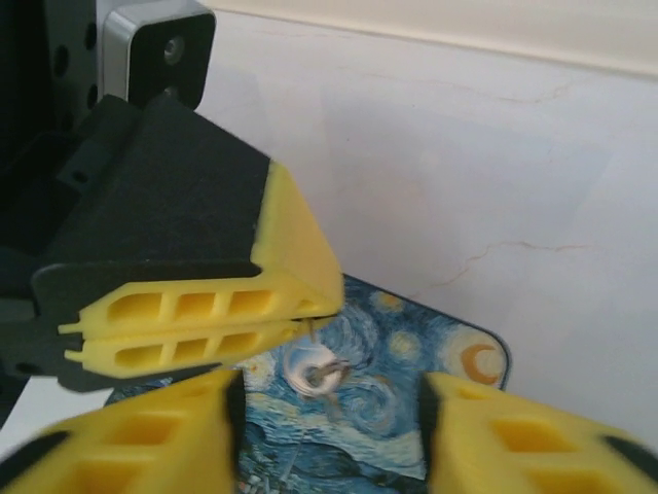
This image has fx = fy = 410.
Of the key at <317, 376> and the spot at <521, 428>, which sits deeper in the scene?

the key at <317, 376>

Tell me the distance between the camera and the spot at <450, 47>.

0.459 metres

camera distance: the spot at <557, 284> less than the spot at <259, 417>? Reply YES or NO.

NO

